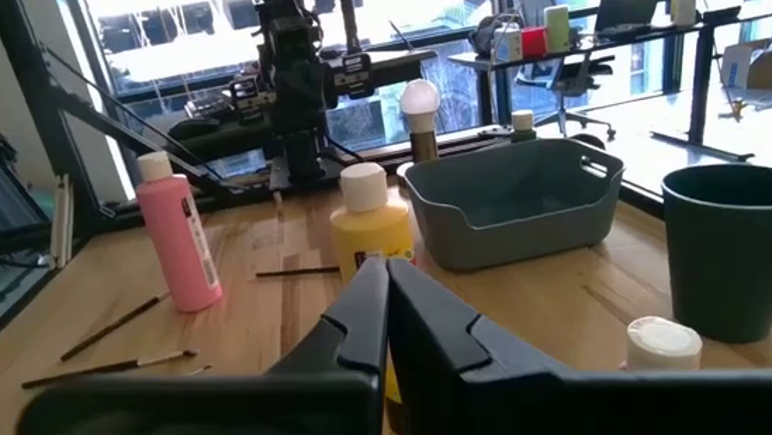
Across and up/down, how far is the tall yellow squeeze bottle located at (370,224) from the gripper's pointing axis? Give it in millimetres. Right: 1 millimetre, down: 55 millimetres
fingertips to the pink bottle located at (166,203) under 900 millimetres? Yes
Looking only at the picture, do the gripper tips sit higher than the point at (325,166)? No
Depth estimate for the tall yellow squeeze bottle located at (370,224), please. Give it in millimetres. About 268 millimetres
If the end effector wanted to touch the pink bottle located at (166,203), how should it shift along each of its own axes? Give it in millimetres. Left: 184 millimetres, then down: 103 millimetres, then forward: 303 millimetres
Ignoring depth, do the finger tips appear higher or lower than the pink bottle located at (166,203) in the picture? Lower
